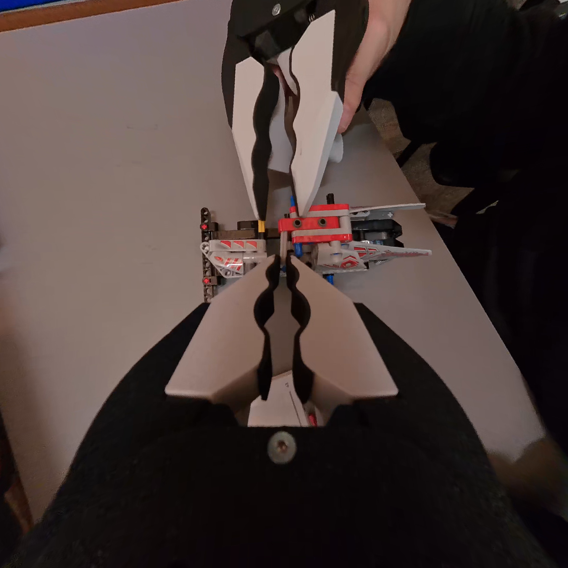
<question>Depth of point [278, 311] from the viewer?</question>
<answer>~230 millimeters</answer>
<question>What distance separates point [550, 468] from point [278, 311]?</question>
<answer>~307 millimeters</answer>
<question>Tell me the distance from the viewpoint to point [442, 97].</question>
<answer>~236 millimeters</answer>
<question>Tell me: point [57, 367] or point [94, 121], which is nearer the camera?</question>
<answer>point [57, 367]</answer>
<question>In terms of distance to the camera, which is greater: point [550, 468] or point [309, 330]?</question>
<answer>point [550, 468]</answer>
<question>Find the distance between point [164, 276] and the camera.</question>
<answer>~222 millimeters</answer>
